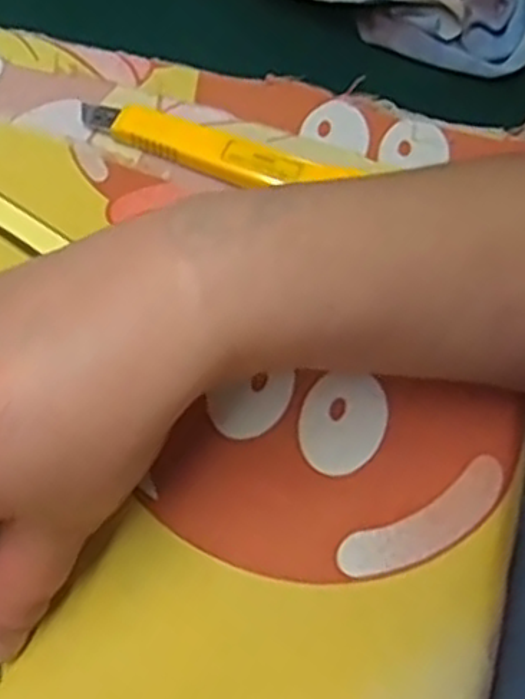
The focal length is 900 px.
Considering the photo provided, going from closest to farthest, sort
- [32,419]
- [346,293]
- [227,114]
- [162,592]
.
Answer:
[32,419]
[346,293]
[162,592]
[227,114]

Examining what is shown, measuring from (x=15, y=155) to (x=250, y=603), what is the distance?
0.185 m

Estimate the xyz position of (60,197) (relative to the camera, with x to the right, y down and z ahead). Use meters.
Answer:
(-0.076, -0.057, 0.332)

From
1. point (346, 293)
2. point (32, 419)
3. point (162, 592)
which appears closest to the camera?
point (32, 419)

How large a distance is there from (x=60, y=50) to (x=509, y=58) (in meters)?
0.188

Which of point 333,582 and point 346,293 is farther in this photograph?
point 333,582

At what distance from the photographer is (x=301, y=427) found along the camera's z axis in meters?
0.302

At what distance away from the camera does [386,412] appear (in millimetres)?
304

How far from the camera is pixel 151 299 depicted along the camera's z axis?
0.222 m

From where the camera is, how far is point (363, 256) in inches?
9.61

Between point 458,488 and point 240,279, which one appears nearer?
point 240,279

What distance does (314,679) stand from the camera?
27.0 cm

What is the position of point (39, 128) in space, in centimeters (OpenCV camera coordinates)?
(-8.9, -8.7, 34.7)

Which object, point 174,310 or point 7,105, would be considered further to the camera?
point 7,105

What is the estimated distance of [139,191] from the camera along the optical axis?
1.101 ft

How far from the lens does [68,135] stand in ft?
1.140

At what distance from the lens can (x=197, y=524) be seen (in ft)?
0.943

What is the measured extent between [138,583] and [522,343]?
0.442 feet

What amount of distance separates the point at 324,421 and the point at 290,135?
11.8cm

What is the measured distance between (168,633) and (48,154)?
0.180 metres

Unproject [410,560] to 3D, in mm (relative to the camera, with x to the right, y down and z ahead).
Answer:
(45, 62, 285)

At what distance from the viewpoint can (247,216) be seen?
23.4 cm
